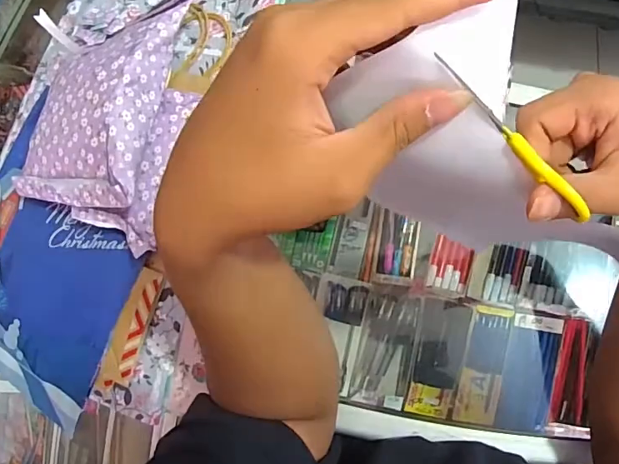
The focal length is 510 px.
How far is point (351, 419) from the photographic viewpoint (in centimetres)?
45.0

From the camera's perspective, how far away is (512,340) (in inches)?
24.42

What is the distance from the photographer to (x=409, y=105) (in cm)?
20.0

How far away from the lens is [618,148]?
22.5cm

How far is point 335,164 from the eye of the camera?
0.19 m

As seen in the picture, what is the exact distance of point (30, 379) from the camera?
0.48 m
